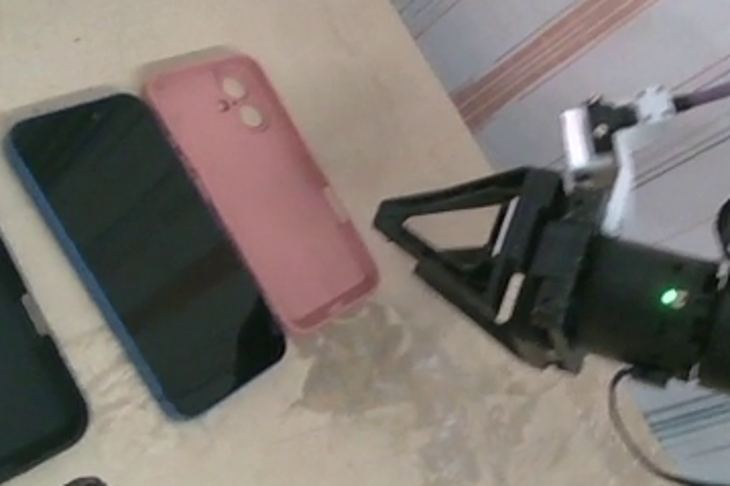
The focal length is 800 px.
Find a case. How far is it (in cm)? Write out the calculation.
Pixel: (259, 186)
Edge pixels: (187, 57), (341, 312)
Size in pixels = sqrt((341 - 187)**2 + (312 - 57)**2) = 298 px
Real size ~ 15.9 cm
Distance = focal length * real size / size in pixels = 800 * 15.9 / 298 = 42.7 cm
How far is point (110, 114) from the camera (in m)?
0.366
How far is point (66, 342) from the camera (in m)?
0.319
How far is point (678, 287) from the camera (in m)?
0.334
